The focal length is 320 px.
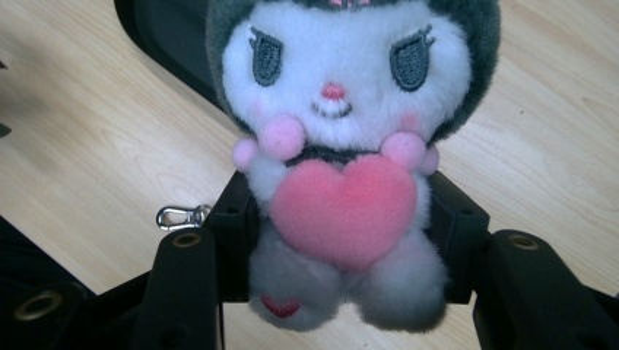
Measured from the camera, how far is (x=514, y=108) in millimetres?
283

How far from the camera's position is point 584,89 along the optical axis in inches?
10.93

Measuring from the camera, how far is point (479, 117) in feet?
0.936

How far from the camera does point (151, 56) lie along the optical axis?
311 mm

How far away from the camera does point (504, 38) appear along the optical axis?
28.4 cm

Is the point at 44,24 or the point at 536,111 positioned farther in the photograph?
the point at 44,24

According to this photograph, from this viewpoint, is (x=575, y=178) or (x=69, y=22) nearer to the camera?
(x=575, y=178)

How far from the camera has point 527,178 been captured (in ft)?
0.922

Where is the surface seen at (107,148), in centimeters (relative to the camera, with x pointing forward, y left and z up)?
(32.1, 20.5, 2.7)

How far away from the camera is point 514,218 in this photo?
28.2 centimetres

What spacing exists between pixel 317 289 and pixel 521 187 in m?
0.284

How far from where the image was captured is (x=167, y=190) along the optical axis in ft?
1.029

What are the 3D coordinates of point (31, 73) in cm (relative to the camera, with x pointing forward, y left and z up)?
(33.0, 29.0, 10.6)

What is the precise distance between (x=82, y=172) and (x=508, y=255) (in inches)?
14.83

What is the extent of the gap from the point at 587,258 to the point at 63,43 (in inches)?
21.39

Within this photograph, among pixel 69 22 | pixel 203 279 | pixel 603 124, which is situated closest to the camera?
pixel 203 279

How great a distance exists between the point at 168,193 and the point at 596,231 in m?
0.393
